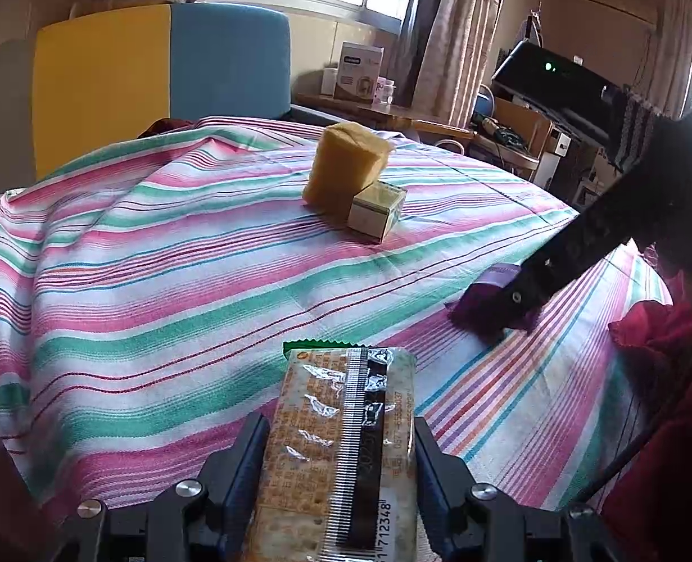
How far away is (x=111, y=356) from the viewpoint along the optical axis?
0.122m

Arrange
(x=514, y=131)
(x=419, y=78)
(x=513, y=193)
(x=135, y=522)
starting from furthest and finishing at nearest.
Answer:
(x=514, y=131)
(x=419, y=78)
(x=513, y=193)
(x=135, y=522)

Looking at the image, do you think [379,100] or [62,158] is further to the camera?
[379,100]

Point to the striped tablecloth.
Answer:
[147,289]

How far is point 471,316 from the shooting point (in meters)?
0.195

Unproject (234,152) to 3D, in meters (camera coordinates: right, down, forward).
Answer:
(-0.142, -0.171, 0.413)

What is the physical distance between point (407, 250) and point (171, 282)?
172 mm

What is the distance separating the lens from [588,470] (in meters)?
0.117

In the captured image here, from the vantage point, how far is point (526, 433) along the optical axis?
13.3 cm

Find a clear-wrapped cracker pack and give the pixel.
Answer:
[338, 468]

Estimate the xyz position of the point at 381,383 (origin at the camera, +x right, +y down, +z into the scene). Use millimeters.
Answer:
(13, 36, 116)

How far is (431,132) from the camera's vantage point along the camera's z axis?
1.105 metres

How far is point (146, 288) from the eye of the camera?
0.553 feet

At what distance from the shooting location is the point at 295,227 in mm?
264

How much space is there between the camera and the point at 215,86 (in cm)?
79.0

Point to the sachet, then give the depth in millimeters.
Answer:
(478, 306), 189 millimeters

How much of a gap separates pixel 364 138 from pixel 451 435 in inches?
9.33

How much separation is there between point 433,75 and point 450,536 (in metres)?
1.741

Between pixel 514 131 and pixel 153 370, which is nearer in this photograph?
pixel 153 370

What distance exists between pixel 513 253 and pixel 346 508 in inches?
11.90
